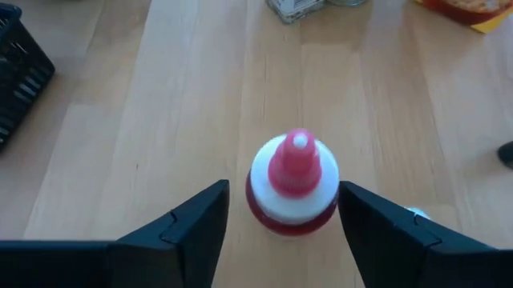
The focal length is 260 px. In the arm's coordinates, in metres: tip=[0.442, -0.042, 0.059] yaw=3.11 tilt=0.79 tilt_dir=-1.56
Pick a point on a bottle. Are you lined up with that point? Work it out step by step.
Bottle: at (292, 175)
Where the gripper would land if lowered straight down: (282, 191)
Error right in the image ≈ 0.001 m
Error up in the image ≈ -0.008 m (as if seen from straight overhead; perspective puts the point's pixel above the landing spot)
Image right, in the arm's axes = (cos(yaw), sin(yaw)) = (cos(3.11), sin(3.11)) = (-1.000, 0.032)
Image up, in the arm's axes = (-sin(yaw), cos(yaw)) = (-0.032, -1.000)
Move = error right × image right + error up × image up = 0.001 × (-1.000, 0.032) + (-0.008) × (-0.032, -1.000) = (-0.001, 0.008) m
Target = tip + move = (0.442, -0.042) + (-0.001, 0.008) = (0.441, -0.034) m
Length of the move = √((-0.001)² + 0.008²) = 0.008 m
Lined up (within 0.02 m)? 0.008 < 0.02, so yes
